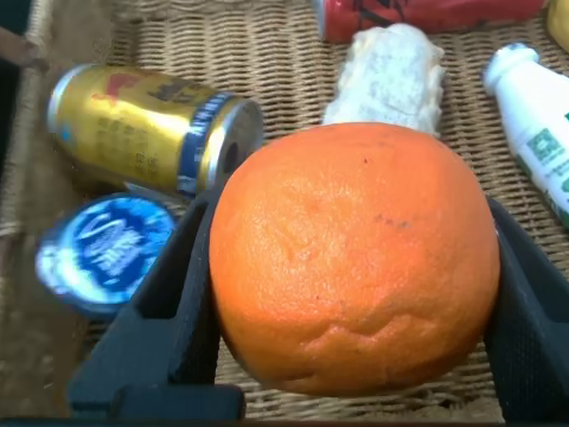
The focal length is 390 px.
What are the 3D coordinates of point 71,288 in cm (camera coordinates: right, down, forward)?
(-6.9, 2.5, 13.1)

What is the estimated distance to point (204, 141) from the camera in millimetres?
180

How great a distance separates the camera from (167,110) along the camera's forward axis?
188mm

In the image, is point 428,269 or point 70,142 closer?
point 428,269

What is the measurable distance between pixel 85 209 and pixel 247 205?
0.292ft

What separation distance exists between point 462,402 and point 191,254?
17.1 cm

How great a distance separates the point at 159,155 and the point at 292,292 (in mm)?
135

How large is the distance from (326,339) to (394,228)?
2.4 centimetres

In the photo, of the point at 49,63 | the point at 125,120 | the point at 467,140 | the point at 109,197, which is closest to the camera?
the point at 109,197

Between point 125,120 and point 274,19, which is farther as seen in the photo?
point 274,19

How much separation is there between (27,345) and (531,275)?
19.5 cm

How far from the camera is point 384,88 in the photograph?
206mm

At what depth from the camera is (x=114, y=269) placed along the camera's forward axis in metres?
0.134

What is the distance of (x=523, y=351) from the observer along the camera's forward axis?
73 mm

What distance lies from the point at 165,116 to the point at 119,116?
2.3 cm

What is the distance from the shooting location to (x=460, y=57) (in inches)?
10.30

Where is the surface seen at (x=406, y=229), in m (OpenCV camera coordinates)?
(0.022, 0.003, 0.069)

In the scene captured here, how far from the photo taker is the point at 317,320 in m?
0.069

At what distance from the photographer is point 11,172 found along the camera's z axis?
0.602 feet

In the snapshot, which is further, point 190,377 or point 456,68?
point 456,68

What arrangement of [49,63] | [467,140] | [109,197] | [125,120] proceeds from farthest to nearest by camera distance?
1. [467,140]
2. [49,63]
3. [125,120]
4. [109,197]

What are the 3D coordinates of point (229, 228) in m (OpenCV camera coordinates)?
(-0.012, 0.003, 0.084)

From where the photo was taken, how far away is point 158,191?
0.196 m
